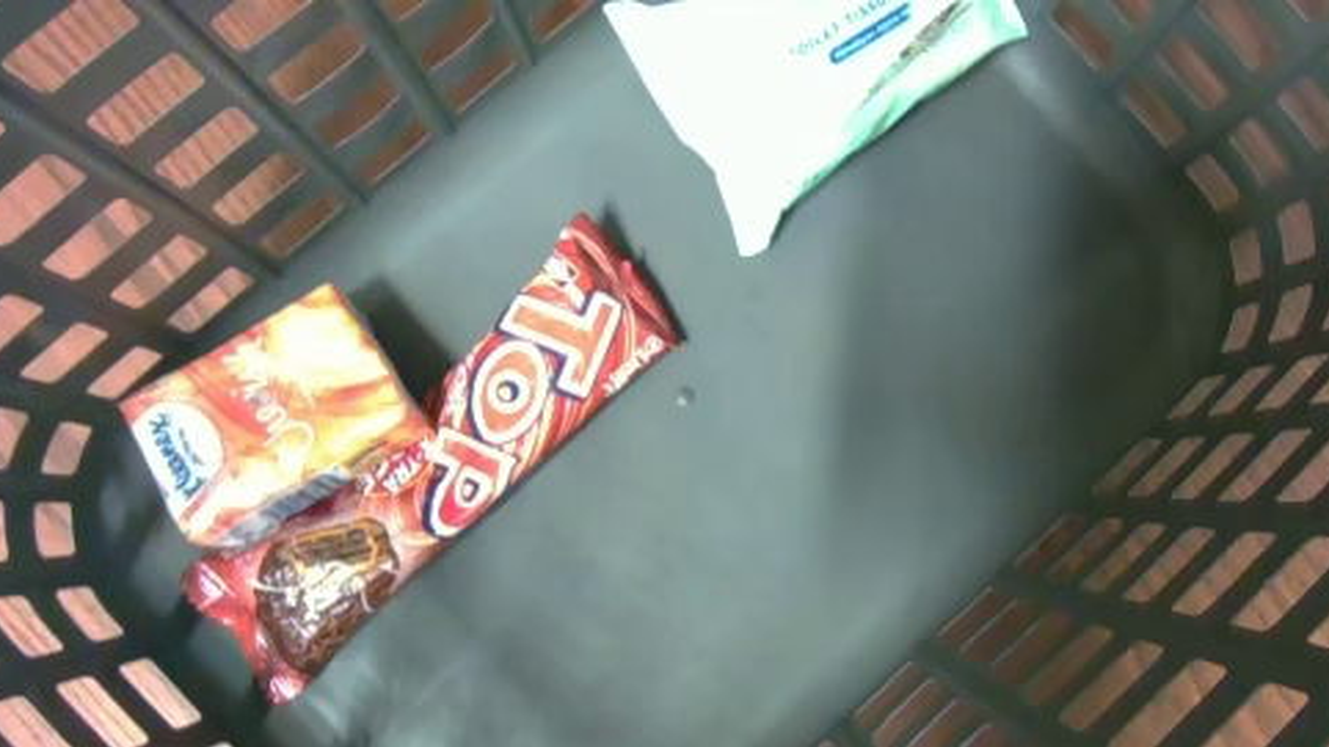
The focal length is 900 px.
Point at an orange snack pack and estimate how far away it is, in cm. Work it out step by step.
Location: (268, 423)
Edge pixels: (162, 488), (381, 356)
Apparent span = √((381 − 162)² + (488 − 356)²) = 256 px
True span ≈ 6.2 cm
Distance = focal length × true span ÷ apparent span = 900 × 6.2 ÷ 256 = 21.8 cm
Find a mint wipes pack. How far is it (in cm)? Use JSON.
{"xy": [784, 78], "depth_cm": 27.2}
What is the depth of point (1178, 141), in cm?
28.9
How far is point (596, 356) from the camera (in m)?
0.256
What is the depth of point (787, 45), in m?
0.272
